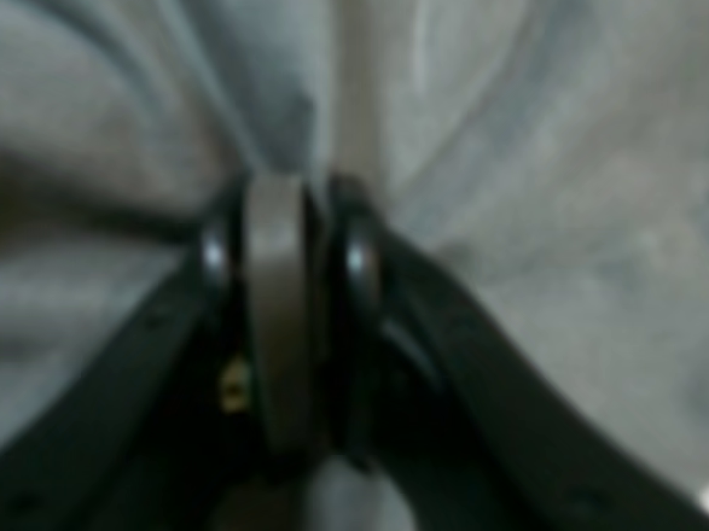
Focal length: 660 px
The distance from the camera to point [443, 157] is 11.7 cm.
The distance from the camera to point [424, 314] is 8.2 cm.
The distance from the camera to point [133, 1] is 10.4 cm.
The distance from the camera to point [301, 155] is 10.8 cm.
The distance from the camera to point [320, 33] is 10.8 cm.
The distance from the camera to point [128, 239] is 10.6 cm.
